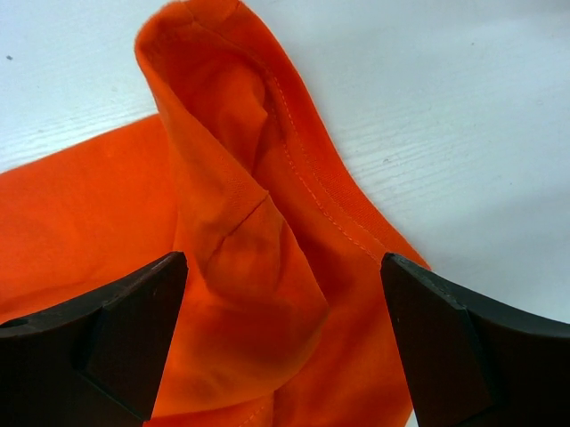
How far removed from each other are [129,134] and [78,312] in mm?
136

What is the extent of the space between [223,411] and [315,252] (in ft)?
0.306

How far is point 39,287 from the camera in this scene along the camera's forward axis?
7.52 inches

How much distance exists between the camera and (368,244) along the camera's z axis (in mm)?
190

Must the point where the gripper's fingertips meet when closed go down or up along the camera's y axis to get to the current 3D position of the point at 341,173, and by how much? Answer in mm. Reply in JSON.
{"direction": "up", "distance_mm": 42}

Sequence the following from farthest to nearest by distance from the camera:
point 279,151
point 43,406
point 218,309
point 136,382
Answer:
point 279,151 > point 218,309 > point 136,382 > point 43,406

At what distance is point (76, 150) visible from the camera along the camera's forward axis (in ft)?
0.638

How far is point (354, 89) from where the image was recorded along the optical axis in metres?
0.197

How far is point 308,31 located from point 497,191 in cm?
14.1

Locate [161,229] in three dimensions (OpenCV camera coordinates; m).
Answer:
(-0.066, 0.010, 0.192)

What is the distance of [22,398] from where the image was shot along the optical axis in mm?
61

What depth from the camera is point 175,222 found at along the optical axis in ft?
0.629

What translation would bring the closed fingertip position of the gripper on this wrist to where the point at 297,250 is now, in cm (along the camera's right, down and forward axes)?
(0.7, -0.3, 1.1)

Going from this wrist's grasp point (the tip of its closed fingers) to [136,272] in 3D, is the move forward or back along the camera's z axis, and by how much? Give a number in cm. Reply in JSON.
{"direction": "back", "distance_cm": 3.1}

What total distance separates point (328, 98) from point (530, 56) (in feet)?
0.386

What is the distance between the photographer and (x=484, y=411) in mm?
71

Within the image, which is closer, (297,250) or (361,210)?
(297,250)

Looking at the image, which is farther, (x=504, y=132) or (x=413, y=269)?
(x=504, y=132)

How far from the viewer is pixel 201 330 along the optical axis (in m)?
0.157

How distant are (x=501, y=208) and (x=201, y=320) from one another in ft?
0.572

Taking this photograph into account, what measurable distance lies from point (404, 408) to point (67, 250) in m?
0.203

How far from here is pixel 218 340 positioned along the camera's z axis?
0.155m

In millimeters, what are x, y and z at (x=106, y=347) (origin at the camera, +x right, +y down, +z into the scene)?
(-43, 33, 85)

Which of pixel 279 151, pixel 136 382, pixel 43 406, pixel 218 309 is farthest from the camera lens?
pixel 279 151

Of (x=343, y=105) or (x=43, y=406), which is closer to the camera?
(x=43, y=406)

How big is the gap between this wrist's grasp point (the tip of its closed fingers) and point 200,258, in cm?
3.5

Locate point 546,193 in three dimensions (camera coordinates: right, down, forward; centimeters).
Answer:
(15.1, -1.1, 19.8)
